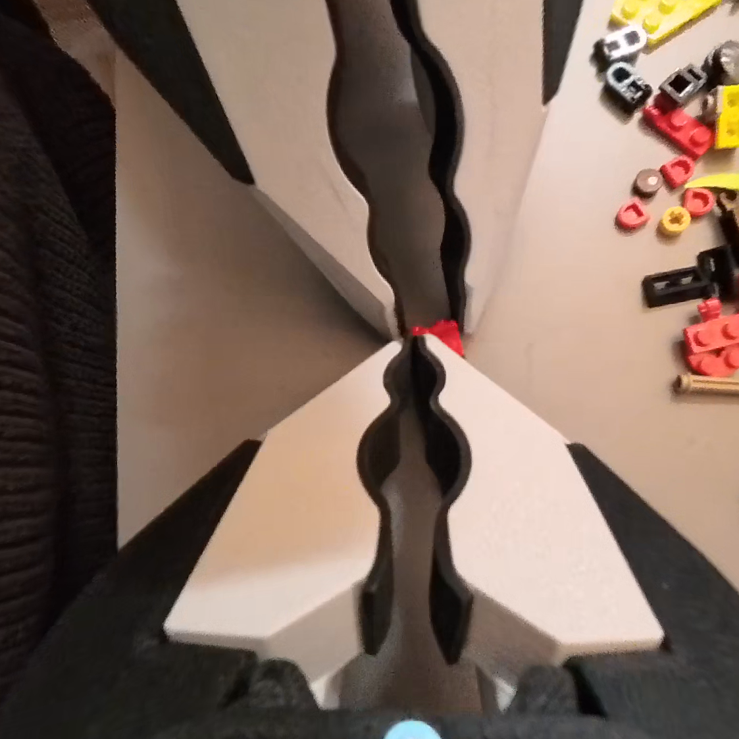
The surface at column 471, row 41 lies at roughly 0.10 m from the camera.
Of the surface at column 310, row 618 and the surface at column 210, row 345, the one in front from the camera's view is the surface at column 310, row 618.
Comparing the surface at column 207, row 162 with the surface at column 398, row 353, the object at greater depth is the surface at column 207, row 162.
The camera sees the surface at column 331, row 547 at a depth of 0.07 m.
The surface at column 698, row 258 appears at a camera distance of 0.15 m.
